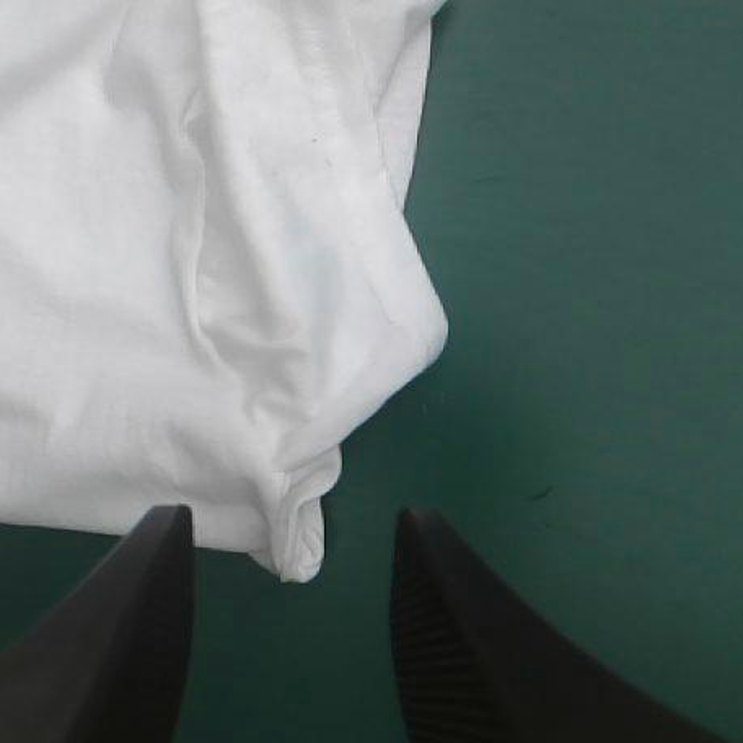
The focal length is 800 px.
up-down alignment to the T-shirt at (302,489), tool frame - down by 2 inches
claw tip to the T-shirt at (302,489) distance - 5 inches
